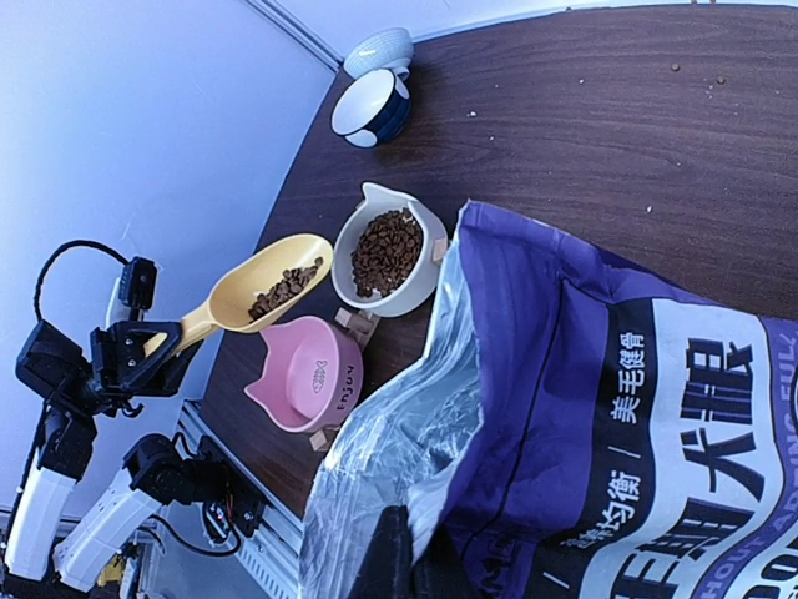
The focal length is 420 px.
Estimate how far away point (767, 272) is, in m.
0.240
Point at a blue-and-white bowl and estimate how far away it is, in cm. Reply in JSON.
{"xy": [372, 111], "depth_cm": 49.7}
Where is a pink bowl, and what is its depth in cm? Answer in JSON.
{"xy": [308, 386], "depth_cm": 46.4}
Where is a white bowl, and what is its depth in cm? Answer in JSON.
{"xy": [389, 49], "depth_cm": 52.6}
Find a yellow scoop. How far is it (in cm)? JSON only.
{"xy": [226, 308], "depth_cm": 34.7}
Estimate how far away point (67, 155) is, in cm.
47.2
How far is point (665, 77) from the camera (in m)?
0.334
